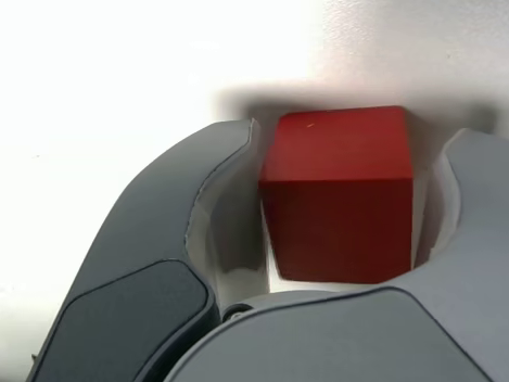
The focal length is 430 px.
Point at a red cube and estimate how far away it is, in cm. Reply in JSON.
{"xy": [338, 176], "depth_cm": 11.1}
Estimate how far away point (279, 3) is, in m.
0.126
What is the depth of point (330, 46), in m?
0.130
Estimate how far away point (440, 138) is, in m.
0.139
